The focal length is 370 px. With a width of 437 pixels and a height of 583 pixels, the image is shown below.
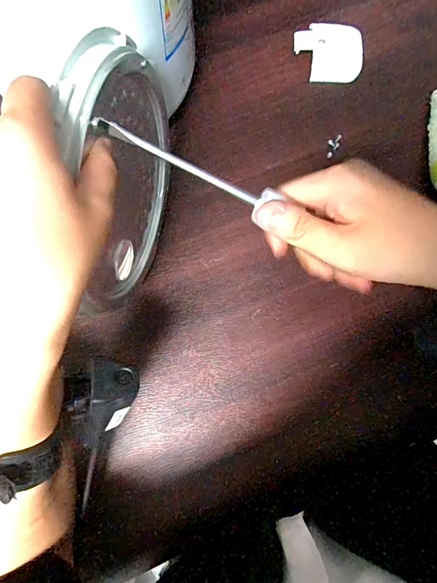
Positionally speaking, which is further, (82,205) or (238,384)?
(238,384)

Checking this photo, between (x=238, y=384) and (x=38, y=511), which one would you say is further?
(x=238, y=384)

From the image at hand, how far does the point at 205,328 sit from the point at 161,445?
11.9 centimetres

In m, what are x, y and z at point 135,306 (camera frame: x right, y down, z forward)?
(-0.083, 0.015, 0.371)

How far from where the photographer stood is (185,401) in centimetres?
35.8

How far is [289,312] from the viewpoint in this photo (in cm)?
38.3

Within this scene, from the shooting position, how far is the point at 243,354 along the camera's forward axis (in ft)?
1.213

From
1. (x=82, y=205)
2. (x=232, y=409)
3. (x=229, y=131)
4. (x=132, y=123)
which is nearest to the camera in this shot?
(x=82, y=205)

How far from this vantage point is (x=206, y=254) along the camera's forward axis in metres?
0.393

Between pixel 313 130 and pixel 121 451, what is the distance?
1.303ft

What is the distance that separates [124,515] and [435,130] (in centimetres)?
50.9

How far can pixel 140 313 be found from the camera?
37.1 cm

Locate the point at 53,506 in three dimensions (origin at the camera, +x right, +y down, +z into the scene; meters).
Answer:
(-0.110, 0.144, 0.248)

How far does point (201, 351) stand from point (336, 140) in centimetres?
28.3

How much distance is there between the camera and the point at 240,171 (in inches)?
16.27

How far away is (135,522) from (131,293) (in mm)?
212

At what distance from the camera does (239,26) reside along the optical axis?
0.456 metres

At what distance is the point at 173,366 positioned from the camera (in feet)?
1.202

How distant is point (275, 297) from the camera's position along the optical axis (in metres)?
0.387

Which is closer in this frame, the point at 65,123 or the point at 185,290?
the point at 65,123

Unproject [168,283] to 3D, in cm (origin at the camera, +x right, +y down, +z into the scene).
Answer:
(-5.1, -0.8, 38.1)

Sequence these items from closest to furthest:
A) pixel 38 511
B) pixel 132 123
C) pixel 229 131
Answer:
pixel 38 511 → pixel 132 123 → pixel 229 131

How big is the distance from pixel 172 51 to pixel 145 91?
69mm
